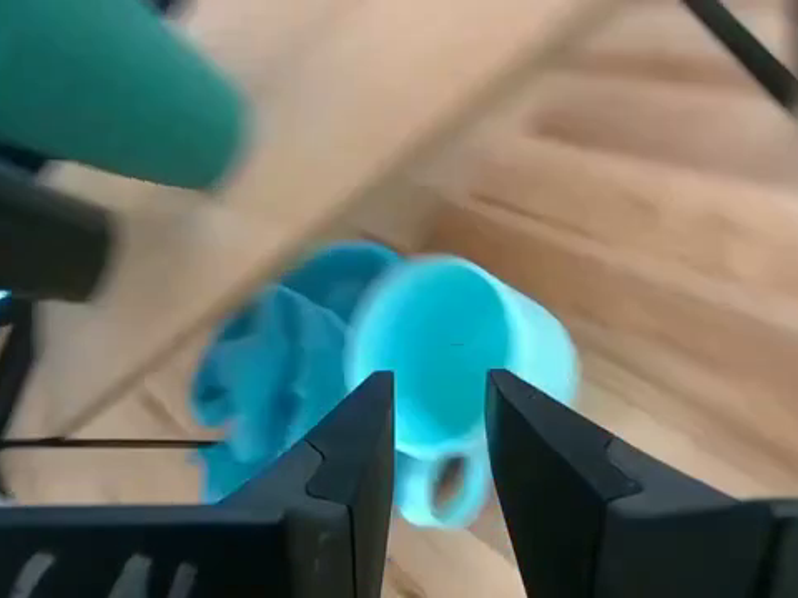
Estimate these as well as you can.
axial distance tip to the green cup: 4.2 in.
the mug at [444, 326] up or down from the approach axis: Down.
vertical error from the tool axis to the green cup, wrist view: 2.5 in up.
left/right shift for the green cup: 5.0 in left.
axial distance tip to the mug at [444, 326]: 6.6 in.
